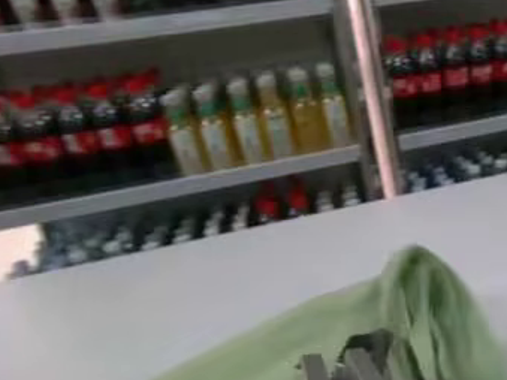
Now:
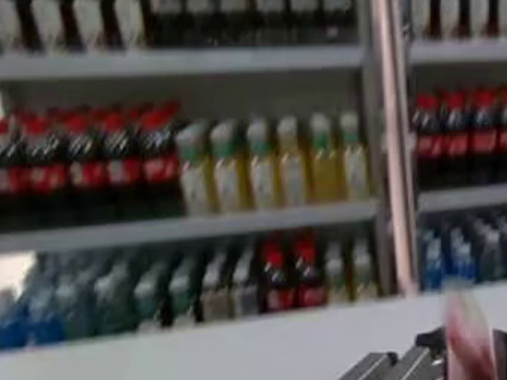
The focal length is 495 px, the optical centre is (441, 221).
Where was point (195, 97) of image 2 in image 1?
[174, 63]
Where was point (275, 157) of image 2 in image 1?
[258, 111]
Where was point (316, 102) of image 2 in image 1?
[292, 56]
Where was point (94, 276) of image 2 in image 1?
[101, 241]
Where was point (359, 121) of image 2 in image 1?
[335, 69]
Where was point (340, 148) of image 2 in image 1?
[319, 97]
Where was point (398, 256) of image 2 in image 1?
[385, 193]
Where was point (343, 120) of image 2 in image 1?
[319, 69]
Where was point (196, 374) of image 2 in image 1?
[209, 267]
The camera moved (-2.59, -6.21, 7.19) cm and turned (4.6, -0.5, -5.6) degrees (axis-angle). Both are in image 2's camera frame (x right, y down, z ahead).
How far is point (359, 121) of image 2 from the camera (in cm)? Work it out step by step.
In image 1: (335, 69)
Lens distortion: small
With the camera's turn undone = (335, 69) rotated by (-4.6, 0.5, 5.6) degrees = (355, 103)
Shift in y = 103 - 121 = -18 px
Pixels from centre = 103 - 221 = -118 px
Depth = (focal length · move down - pixels from centre · move ahead) / shift = (495 · (-6.21) - (-118) · 7.19) / (-18) = (-3073.95 - (-848.42)) / (-18) = -2225.53 / (-18) = 123.6 cm
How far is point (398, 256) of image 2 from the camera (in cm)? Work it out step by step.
In image 1: (385, 193)
Lens distortion: small
With the camera's turn undone = (385, 193) rotated by (-4.6, 0.5, 5.6) degrees = (391, 228)
Shift in y = 228 - 256 = -28 px
Pixels from centre = 228 - 221 = 7 px
Depth = (focal length · move down - pixels from centre · move ahead) / shift = (495 · (-6.21) - 7 · 7.19) / (-28) = (-3073.95 - 50.33) / (-28) = -3124.28 / (-28) = 111.6 cm
